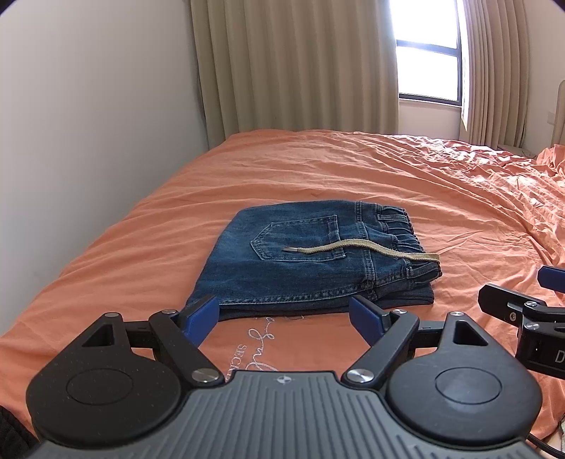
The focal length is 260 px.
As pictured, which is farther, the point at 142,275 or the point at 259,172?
the point at 259,172

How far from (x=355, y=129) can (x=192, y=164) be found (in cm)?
127.8

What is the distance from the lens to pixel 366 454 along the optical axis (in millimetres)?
36

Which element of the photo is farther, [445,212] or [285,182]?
[285,182]

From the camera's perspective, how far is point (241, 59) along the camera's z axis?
5.155 ft

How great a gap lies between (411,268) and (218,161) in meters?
0.735

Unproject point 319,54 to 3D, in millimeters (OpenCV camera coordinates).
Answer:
(232, -1210, 1447)

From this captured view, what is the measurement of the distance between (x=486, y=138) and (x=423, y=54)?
31.83 inches

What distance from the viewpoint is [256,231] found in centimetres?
44.3

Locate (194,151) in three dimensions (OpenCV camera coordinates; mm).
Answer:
(-653, -609, 1777)

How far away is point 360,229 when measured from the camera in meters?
0.396

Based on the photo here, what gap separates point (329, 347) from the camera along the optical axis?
0.281 meters

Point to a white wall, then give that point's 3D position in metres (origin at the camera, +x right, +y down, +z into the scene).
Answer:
(88, 123), at (-0.847, -0.485, 0.827)

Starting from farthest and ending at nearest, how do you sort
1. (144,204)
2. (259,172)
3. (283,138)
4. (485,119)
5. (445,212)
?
1. (485,119)
2. (283,138)
3. (259,172)
4. (144,204)
5. (445,212)

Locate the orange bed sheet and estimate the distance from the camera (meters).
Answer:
[405,176], 0.654 meters

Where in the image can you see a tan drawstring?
(371, 247)

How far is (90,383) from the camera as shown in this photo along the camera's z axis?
4.6 cm

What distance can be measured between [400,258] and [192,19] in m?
2.138

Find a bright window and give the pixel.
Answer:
(427, 70)

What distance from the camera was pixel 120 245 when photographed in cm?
46.6

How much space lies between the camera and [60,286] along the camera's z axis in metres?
0.357
